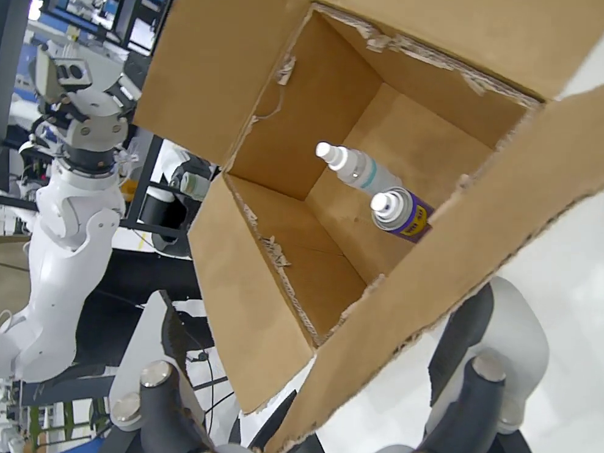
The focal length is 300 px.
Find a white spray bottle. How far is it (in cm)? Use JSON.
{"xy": [352, 166], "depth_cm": 31.9}
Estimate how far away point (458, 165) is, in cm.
34.1
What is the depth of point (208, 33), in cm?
31.8
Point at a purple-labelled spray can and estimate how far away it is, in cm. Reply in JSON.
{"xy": [400, 214], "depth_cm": 27.7}
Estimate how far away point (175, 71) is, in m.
0.330
